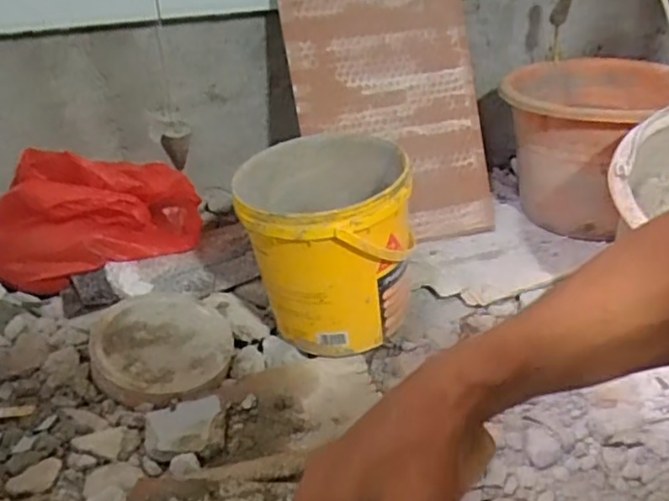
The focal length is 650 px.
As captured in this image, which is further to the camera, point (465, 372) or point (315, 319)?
point (315, 319)

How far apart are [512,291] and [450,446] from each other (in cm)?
53.5

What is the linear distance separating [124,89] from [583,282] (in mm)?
759

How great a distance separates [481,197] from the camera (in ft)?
3.083

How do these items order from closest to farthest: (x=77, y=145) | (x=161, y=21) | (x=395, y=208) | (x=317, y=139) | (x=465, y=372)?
1. (x=465, y=372)
2. (x=395, y=208)
3. (x=317, y=139)
4. (x=161, y=21)
5. (x=77, y=145)

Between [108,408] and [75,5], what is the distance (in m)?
0.512

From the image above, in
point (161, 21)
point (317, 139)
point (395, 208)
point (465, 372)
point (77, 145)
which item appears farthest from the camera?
point (77, 145)

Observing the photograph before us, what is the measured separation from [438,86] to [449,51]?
51mm

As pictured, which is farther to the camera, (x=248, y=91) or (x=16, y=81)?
(x=248, y=91)

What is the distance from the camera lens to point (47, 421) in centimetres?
65.0

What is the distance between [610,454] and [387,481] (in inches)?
16.41

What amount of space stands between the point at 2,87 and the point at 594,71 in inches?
34.90

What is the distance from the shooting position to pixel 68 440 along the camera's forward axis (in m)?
0.629

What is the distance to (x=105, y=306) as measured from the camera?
82.5 centimetres

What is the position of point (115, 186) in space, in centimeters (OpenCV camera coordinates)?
(-27.5, -8.1, 81.4)

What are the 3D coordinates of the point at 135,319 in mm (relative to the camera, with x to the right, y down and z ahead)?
(-230, 79, 748)

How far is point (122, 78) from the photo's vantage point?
90.4 centimetres

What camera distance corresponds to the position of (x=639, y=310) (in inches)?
12.77

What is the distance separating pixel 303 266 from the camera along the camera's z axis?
2.156 ft

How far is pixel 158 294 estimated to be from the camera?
802 millimetres

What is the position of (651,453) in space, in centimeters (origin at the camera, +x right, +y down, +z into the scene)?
(31.6, 20.2, 64.0)

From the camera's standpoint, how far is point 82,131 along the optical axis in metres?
0.940
